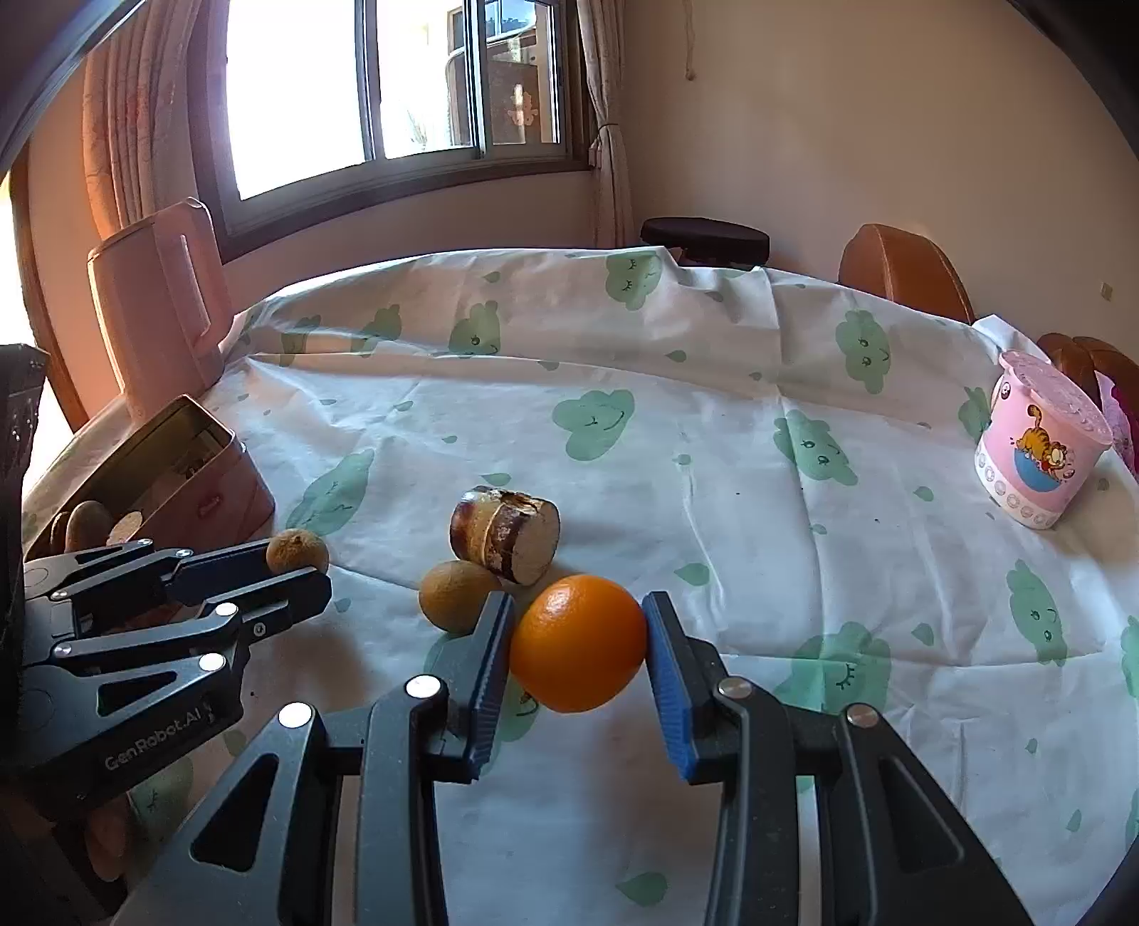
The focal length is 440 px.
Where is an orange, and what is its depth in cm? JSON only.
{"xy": [579, 644], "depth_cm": 9.9}
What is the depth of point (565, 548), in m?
0.176
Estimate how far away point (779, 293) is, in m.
0.265
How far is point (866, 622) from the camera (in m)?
0.135
